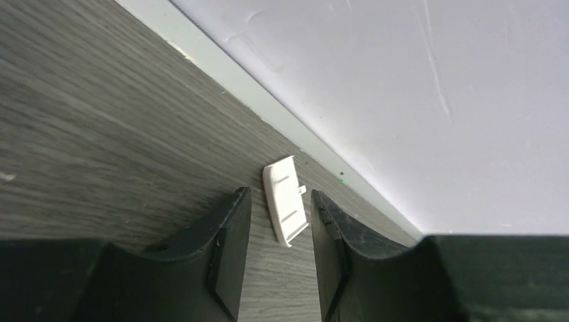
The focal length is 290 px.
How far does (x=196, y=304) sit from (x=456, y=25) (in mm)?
161

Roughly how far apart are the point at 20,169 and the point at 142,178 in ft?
0.12

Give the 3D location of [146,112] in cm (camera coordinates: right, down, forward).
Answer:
(-5.4, -1.9, 11.2)

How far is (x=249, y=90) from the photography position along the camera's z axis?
161 mm

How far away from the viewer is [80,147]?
0.307 ft

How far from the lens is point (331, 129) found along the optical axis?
0.757 ft

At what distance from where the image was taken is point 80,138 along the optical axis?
0.307ft

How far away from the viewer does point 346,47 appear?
0.532 ft

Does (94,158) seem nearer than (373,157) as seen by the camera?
Yes

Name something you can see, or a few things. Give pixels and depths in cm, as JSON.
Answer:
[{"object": "small white battery cover", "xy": [287, 201], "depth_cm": 17.4}]

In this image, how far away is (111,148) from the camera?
0.10 metres

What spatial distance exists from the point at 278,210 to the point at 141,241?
0.08 meters

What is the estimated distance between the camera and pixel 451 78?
0.564 ft

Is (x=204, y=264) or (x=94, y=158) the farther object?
(x=94, y=158)

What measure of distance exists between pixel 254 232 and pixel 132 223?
0.07m

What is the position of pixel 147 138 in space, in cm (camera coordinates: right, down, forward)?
(-5.3, -0.9, 11.2)

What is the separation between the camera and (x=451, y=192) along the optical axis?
1.096 ft

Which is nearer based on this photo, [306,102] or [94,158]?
[94,158]
